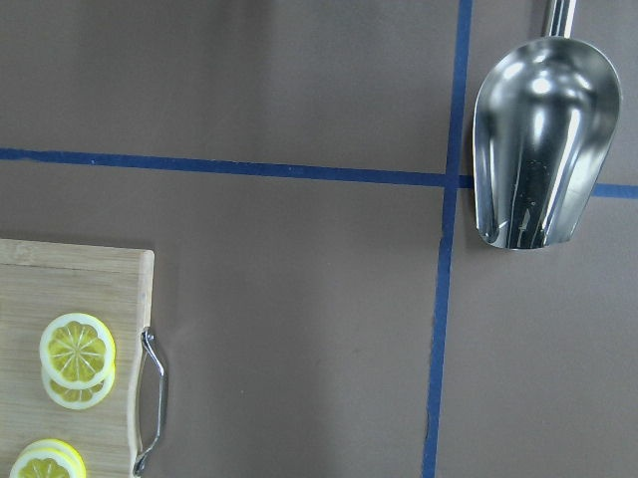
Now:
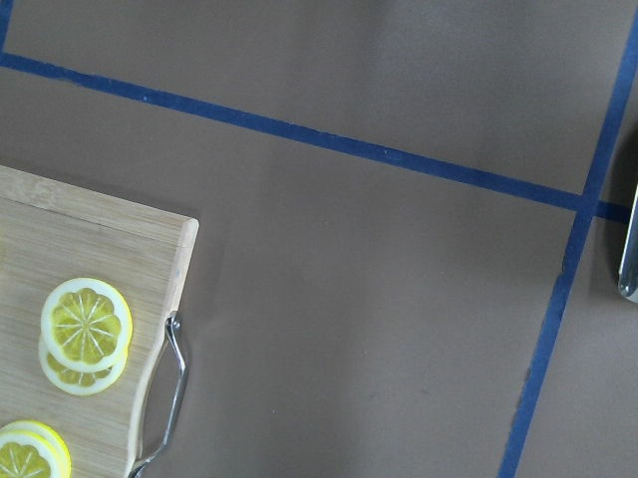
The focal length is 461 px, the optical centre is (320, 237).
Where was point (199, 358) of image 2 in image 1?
[175, 361]
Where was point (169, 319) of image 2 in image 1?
[143, 333]
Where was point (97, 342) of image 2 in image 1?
[88, 362]
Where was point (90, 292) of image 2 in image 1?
[75, 324]
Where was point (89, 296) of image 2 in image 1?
[75, 327]
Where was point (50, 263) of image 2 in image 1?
[39, 307]
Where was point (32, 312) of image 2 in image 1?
[31, 350]
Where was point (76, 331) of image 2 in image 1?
[70, 357]
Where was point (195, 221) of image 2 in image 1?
[150, 251]
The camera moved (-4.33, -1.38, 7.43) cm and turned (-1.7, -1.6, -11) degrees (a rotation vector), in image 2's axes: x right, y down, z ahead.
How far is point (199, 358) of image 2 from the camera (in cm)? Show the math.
In image 1: (175, 361)
Lens distortion: small
Without the rotation = (175, 361) rotated by (1.7, 1.6, 11) degrees = (171, 317)
Shift in y = 317 - 358 = -41 px
Pixels from centre = 317 - 237 = 80 px
Depth = (focal length * move down - pixels from centre * move ahead) / shift = (461 * (-1.38) - 80 * 7.43) / (-41) = (-636.18 - 594.4) / (-41) = -1230.58 / (-41) = 30.0 cm
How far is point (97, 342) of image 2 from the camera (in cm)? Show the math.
In image 1: (88, 362)
Lens distortion: small
Without the rotation = (88, 362) rotated by (1.7, 1.6, 11) degrees = (87, 302)
Shift in y = 302 - 342 = -40 px
Pixels from centre = 302 - 237 = 65 px
Depth = (focal length * move down - pixels from centre * move ahead) / shift = (461 * (-1.38) - 65 * 7.43) / (-40) = (-636.18 - 482.95) / (-40) = -1119.13 / (-40) = 28.0 cm
